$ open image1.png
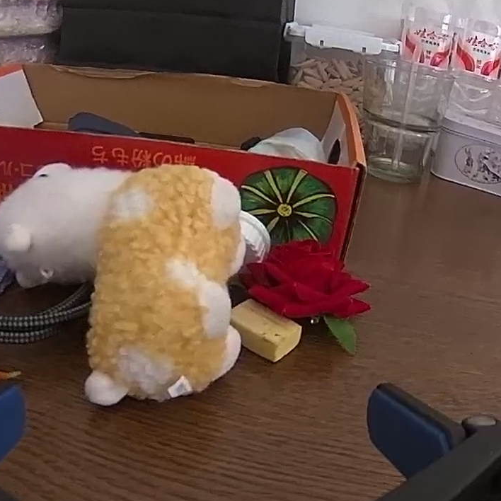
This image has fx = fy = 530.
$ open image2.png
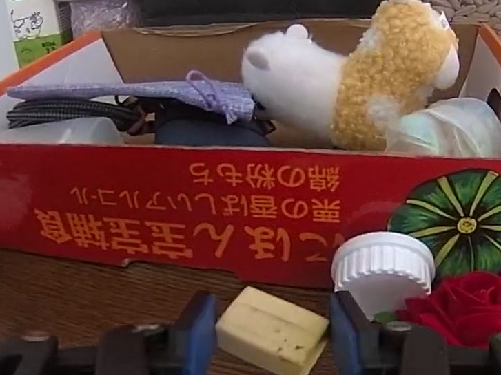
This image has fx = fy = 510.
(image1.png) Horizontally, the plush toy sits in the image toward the left.
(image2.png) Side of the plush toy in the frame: right.
